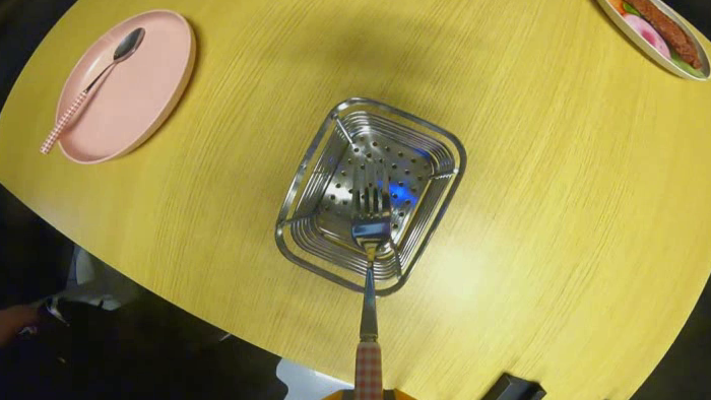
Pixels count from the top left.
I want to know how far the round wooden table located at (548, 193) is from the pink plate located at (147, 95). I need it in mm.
399 mm

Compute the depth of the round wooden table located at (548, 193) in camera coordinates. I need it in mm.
251 mm

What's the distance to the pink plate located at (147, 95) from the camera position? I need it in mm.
286 mm

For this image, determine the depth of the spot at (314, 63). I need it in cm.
27.4 cm

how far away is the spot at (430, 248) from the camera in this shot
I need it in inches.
10.3 in

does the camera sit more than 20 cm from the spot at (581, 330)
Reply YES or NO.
YES

